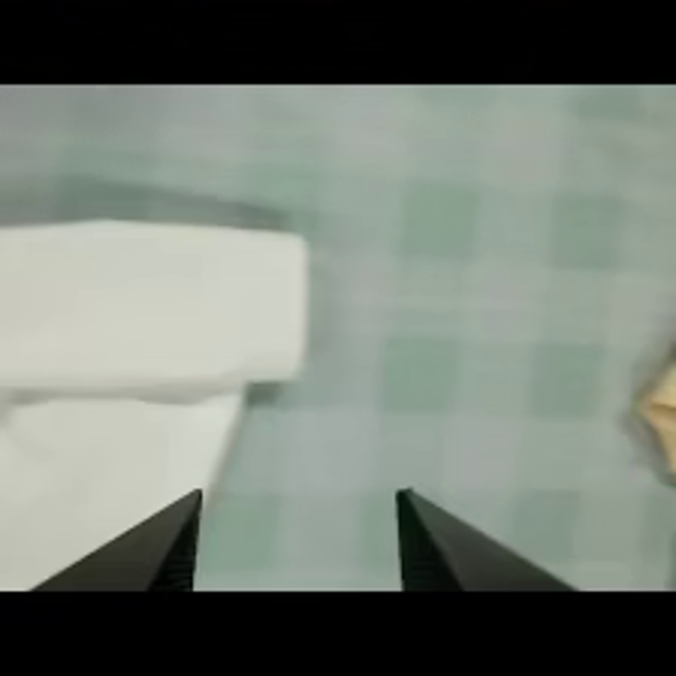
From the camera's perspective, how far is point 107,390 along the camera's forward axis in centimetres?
30.8

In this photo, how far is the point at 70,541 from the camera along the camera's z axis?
0.996ft

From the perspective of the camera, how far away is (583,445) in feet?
1.158

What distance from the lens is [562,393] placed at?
0.351 m

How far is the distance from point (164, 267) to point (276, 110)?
0.092 m

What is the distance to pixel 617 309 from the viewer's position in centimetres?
36.0

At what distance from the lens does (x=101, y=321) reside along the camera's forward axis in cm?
30.8

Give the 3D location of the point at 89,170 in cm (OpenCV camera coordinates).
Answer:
(-9.1, -9.2, 30.9)

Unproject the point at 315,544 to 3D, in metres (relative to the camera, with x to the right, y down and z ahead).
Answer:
(0.010, 0.079, 0.325)

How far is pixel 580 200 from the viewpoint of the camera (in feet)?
1.175

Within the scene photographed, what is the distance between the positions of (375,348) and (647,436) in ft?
0.505

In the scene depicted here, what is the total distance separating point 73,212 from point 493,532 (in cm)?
24.9

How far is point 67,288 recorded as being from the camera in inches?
12.03

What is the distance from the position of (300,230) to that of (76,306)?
0.108 m

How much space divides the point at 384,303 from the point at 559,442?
11.4 cm

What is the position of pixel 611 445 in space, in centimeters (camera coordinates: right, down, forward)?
(16.3, 3.5, 35.7)

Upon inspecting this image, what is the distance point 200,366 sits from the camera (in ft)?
1.037
